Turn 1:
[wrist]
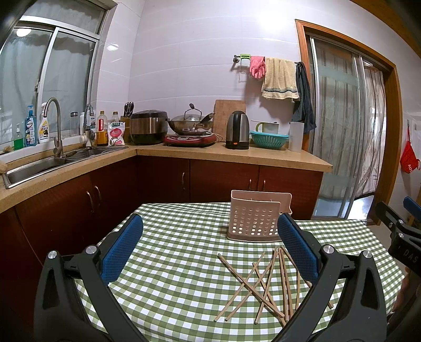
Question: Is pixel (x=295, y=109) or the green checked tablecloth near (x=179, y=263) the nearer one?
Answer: The green checked tablecloth near (x=179, y=263).

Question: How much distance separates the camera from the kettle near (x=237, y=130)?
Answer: 91.3 cm.

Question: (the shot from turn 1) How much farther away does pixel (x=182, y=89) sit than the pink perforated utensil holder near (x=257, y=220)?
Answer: 89.3 cm.

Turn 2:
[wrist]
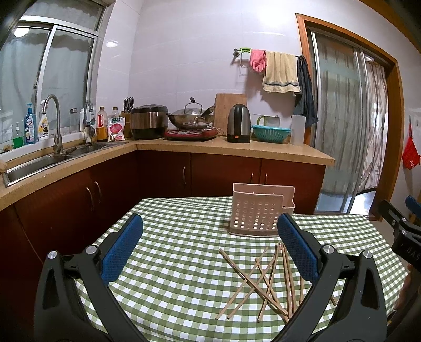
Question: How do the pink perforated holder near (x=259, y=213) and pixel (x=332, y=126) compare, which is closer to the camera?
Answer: The pink perforated holder near (x=259, y=213).

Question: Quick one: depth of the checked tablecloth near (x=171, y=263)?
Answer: 33.9 cm.

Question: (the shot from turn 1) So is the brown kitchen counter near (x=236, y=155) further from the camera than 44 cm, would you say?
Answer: Yep.

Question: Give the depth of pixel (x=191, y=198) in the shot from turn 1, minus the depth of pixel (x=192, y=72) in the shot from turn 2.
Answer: -31.3 cm.

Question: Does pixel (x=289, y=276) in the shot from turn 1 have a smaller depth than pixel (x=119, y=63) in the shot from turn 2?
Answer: Yep.

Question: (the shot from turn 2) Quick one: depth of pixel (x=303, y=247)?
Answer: 7.2 cm.

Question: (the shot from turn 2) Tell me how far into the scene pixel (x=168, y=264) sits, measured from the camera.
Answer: 33.4 cm.

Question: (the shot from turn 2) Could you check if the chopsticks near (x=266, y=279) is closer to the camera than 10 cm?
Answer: Nope.

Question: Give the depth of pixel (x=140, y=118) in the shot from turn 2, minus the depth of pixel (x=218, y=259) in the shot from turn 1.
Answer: 58.3 cm.

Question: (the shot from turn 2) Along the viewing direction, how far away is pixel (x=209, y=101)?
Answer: 128.7 cm.

